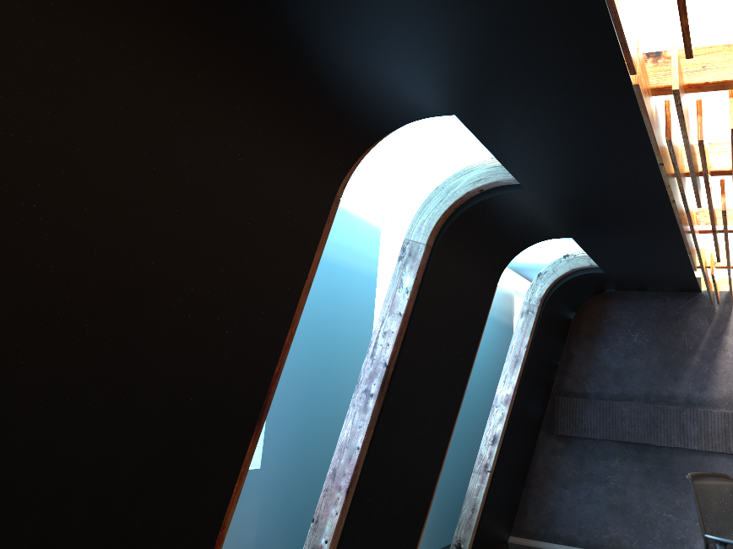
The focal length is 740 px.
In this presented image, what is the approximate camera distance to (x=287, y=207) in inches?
140

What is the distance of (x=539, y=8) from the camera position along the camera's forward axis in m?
2.55

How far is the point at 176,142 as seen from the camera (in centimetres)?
281

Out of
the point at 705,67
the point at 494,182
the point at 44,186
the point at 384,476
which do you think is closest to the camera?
the point at 44,186

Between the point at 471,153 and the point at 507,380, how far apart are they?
10.0ft

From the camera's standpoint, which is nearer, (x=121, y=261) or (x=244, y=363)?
(x=121, y=261)

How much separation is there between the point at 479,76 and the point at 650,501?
7.15 meters

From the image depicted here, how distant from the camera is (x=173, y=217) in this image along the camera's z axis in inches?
115

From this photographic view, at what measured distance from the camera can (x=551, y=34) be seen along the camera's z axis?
2736mm

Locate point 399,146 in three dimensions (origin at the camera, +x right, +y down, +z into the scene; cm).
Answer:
(26, -103, 592)

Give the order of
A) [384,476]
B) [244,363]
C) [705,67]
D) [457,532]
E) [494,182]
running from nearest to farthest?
1. [705,67]
2. [244,363]
3. [494,182]
4. [384,476]
5. [457,532]

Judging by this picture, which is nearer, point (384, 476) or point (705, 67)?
point (705, 67)

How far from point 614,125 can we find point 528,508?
6.83 m

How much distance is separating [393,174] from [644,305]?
4161mm

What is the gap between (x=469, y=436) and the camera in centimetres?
968

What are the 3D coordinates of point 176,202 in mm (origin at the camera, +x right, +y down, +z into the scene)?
(-748, -282, 2917)

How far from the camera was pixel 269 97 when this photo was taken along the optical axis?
10.2ft

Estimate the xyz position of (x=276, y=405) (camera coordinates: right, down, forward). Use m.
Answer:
(-0.66, 0.95, 5.66)

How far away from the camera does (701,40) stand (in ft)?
12.2

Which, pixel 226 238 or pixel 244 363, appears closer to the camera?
pixel 226 238

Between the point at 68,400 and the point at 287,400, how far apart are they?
311 cm

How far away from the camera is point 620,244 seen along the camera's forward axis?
21.0 ft

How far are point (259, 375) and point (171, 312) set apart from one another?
0.82m
